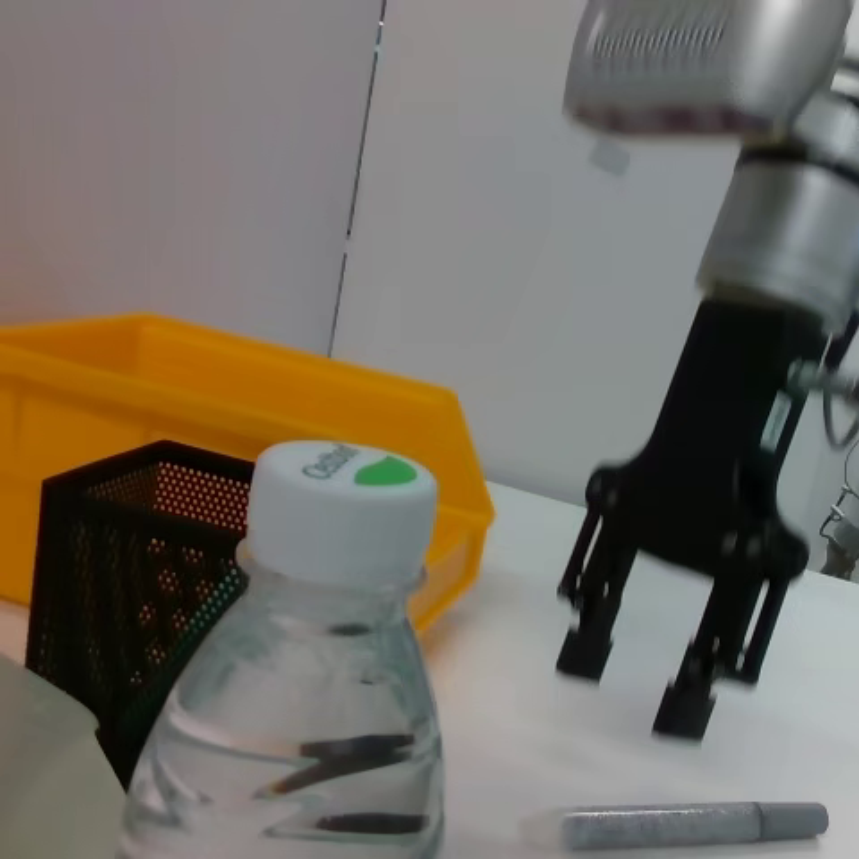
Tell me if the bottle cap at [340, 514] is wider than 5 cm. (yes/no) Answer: No.
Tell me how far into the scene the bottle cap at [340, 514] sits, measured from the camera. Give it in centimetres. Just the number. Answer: 17.5
